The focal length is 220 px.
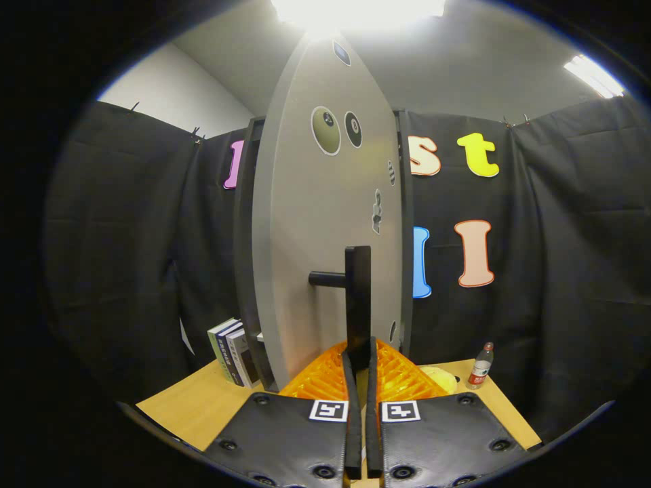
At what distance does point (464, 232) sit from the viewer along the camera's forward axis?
0.663 metres

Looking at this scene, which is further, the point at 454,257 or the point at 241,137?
the point at 241,137

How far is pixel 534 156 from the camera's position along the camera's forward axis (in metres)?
0.511

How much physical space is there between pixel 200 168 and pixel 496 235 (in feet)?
4.502

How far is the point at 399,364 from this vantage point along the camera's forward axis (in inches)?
3.87

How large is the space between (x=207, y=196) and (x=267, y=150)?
39.71 inches

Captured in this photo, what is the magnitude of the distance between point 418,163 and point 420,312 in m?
0.619

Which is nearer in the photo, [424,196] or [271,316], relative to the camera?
[271,316]

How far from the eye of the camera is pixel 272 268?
0.347 ft

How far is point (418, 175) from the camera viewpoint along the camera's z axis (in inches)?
27.52

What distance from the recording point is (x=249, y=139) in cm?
30.3

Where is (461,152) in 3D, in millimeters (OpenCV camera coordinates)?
(494, -415, 662)

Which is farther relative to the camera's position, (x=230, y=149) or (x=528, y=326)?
(x=230, y=149)

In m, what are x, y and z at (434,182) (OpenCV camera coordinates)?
(0.372, -0.255, 0.687)

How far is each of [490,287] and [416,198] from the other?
0.472 metres

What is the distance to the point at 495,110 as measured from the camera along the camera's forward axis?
628 mm

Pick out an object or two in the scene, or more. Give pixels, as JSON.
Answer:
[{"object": "shoe cabinet door", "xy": [315, 223]}]

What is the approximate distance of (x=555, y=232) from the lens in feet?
1.499
